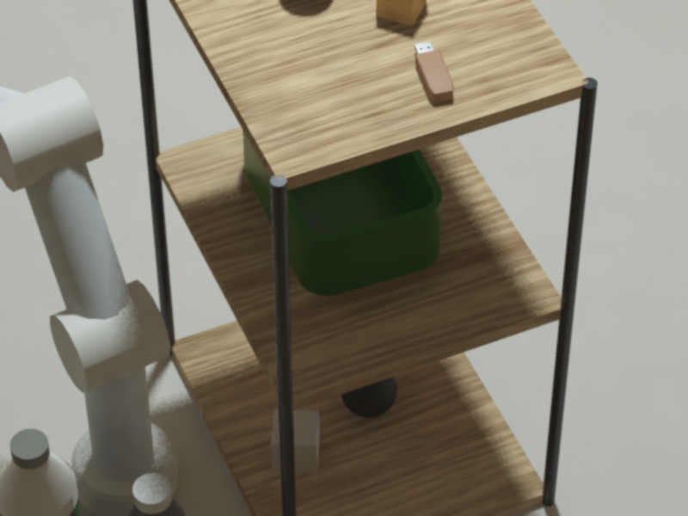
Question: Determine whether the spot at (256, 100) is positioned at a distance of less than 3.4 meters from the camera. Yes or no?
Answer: yes

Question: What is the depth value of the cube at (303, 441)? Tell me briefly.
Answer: Approximately 2.09 meters.

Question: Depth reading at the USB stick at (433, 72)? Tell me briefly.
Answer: Somewhere near 1.73 meters.

